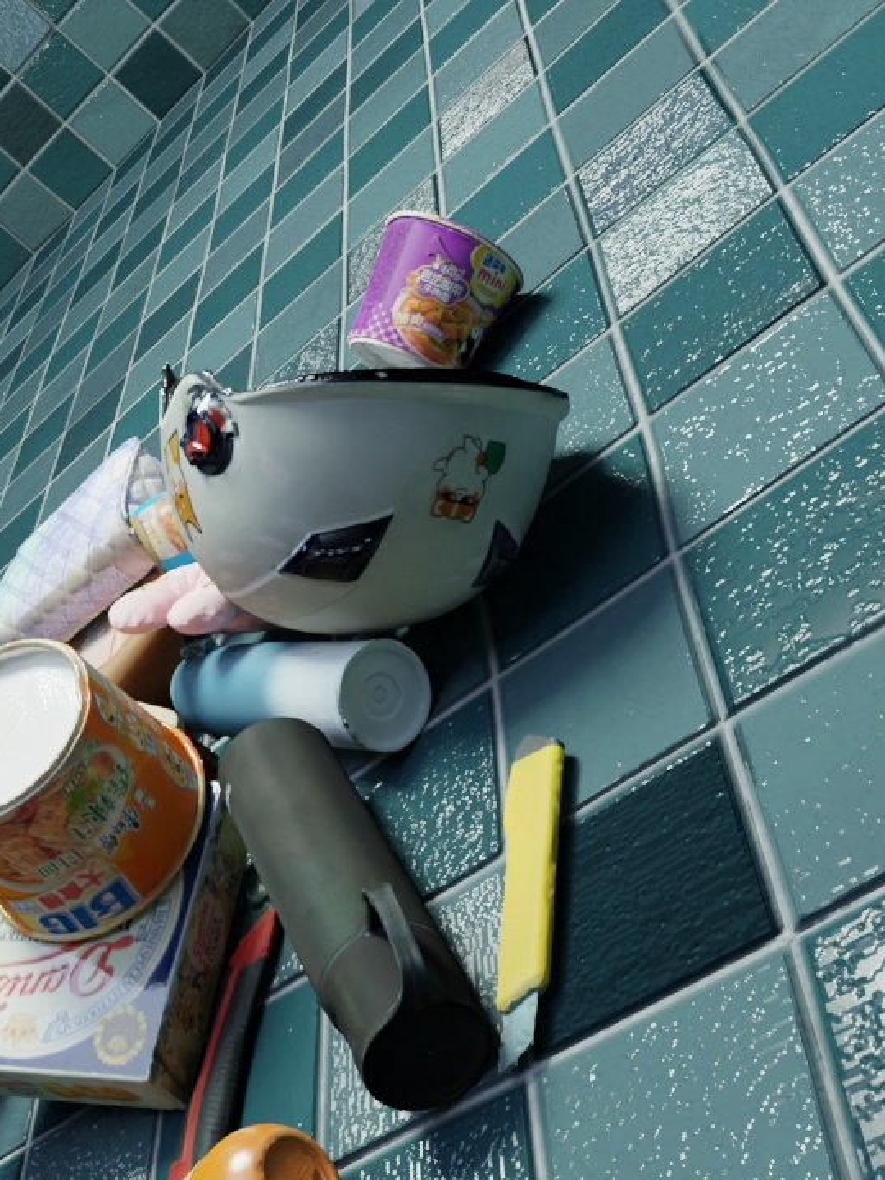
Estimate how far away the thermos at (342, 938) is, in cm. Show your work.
Opposite edges: (245, 728), (456, 1101)
Actual size across the view ≈ 20.9 cm
Size in the image = √((456 − 245)² + (1101 − 728)²) = 429 px
Focal length ≈ 1500 px
Distance = focal length × actual size / size in the image = 1500 × 20.9 / 429 = 73.1 cm
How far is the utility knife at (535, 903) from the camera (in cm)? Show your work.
Opposite edges: (537, 737), (516, 1065)
Actual size across the view ≈ 14.9 cm
Size in the image = √((537 − 516)² + (1065 − 737)²) = 329 px
Distance = focal length × actual size / size in the image = 1500 × 14.9 / 329 = 67.9 cm
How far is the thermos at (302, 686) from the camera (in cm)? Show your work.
Opposite edges: (170, 695), (432, 695)
Actual size across the view ≈ 16.2 cm
Size in the image = 432 − 170 = 262 px
Distance = focal length × actual size / size in the image = 1500 × 16.2 / 262 = 92.7 cm
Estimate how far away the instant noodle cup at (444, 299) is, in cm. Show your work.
Opposite edges: (430, 212), (375, 368)
Actual size across the view ≈ 11.9 cm
Size in the image = √((430 − 375)² + (368 − 212)²) = 165 px
Distance = focal length × actual size / size in the image = 1500 × 11.9 / 165 = 108.2 cm
